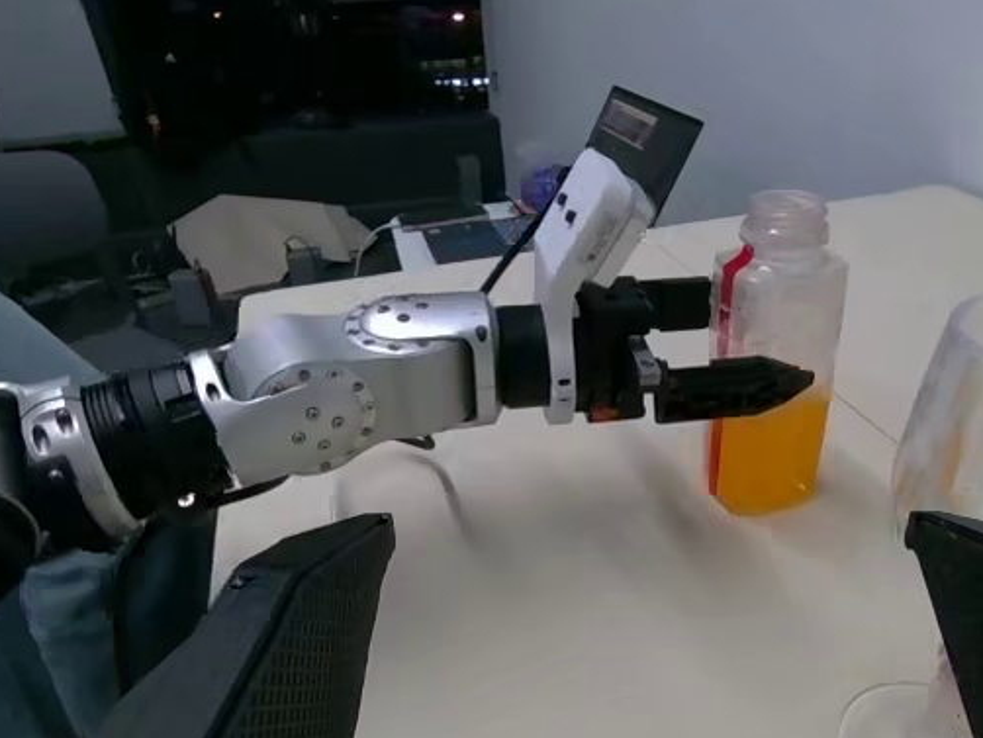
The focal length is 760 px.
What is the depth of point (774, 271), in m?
0.334
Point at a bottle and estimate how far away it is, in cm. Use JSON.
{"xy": [776, 286], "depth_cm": 33.6}
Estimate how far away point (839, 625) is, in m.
0.336
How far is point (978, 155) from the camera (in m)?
0.765
